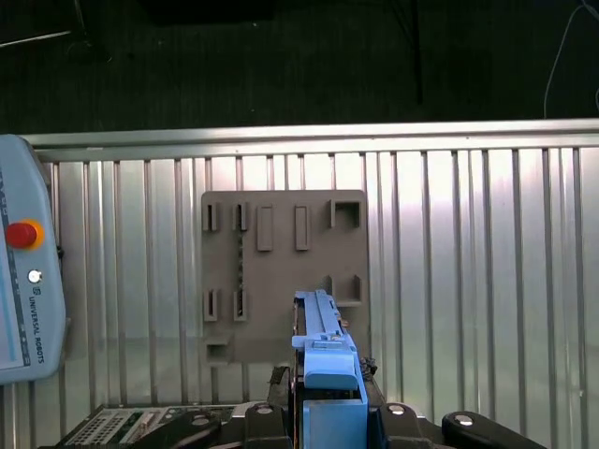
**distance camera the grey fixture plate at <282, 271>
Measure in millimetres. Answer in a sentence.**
The camera sees the grey fixture plate at <282, 271> at a depth of 463 mm.

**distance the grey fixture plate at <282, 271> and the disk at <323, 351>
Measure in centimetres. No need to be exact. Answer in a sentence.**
The real-world distance between the grey fixture plate at <282, 271> and the disk at <323, 351> is approximately 33 cm.

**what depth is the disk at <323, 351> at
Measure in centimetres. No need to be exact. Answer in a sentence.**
From where the picture was taken, the disk at <323, 351> is about 14 cm away.

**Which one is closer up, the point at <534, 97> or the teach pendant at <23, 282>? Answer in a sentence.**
Between the point at <534, 97> and the teach pendant at <23, 282>, the one closer to the camera is the teach pendant at <23, 282>.

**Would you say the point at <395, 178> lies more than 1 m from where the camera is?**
no

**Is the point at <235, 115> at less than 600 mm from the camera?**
no

